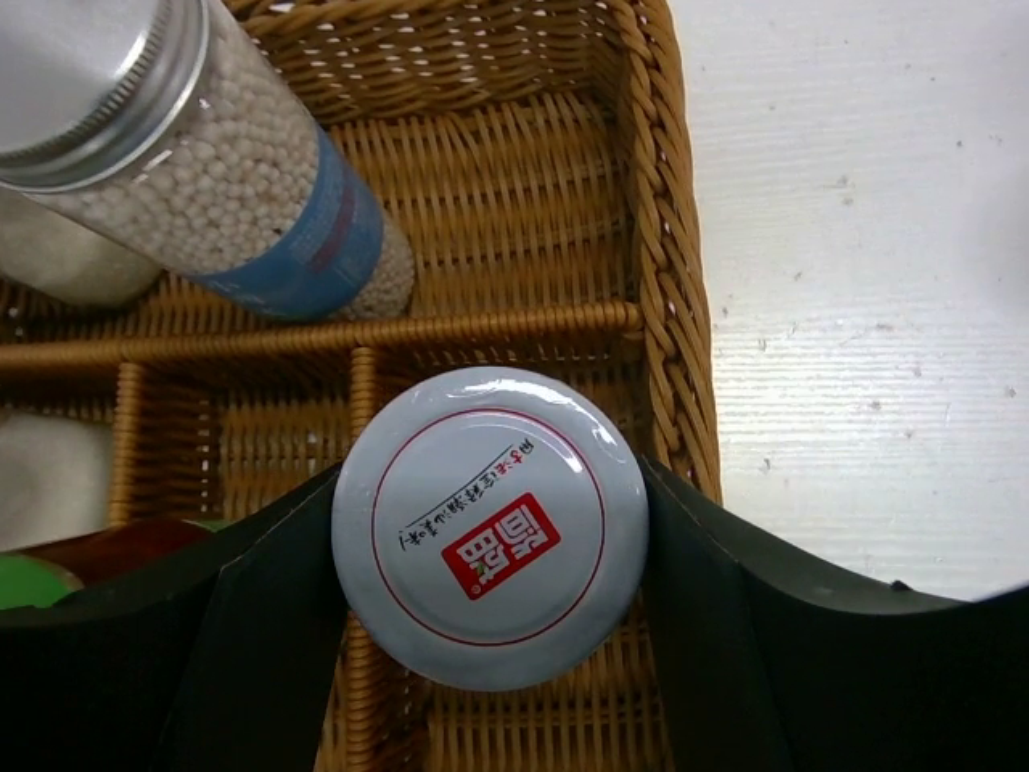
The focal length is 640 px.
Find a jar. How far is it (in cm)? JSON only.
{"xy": [169, 140], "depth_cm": 12.2}
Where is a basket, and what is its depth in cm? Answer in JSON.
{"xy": [516, 132], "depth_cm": 25.4}
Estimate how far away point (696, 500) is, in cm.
11.0
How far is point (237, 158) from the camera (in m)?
0.137
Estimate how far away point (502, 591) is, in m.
0.116
